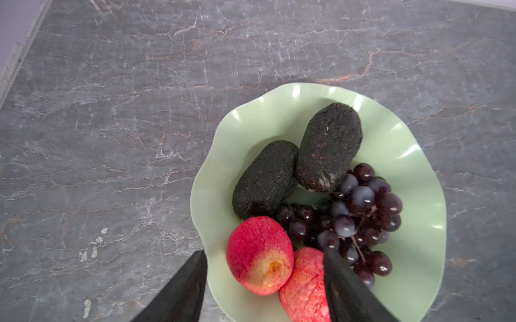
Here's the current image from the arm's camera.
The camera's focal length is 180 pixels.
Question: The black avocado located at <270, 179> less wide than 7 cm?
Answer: yes

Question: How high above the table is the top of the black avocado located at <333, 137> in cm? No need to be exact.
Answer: It reaches 8 cm.

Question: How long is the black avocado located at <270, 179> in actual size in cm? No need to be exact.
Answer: That's around 9 cm.

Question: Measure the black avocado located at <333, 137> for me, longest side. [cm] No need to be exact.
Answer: I'd put the black avocado located at <333, 137> at 8 cm.

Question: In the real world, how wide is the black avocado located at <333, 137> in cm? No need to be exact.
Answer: Just about 5 cm.

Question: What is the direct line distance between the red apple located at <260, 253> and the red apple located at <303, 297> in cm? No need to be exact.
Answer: 4 cm or so.

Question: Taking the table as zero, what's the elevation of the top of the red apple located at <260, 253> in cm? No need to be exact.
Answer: It reaches 8 cm.

